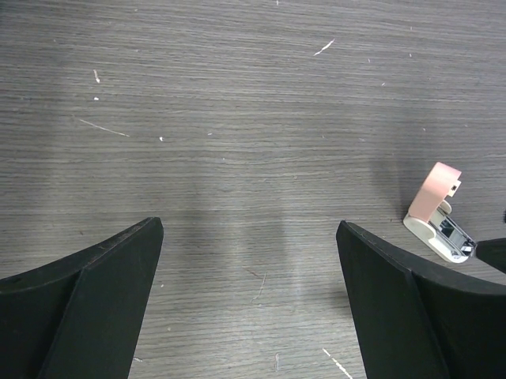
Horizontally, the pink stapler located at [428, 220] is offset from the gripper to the right.
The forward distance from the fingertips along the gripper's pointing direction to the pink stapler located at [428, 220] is 0.05 meters.
